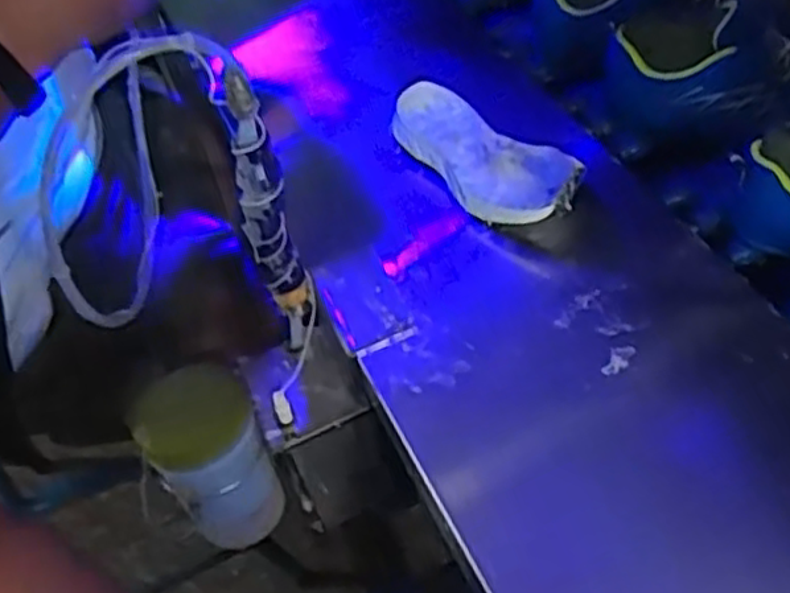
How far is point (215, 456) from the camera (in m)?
0.57
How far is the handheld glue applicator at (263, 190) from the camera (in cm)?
51.4
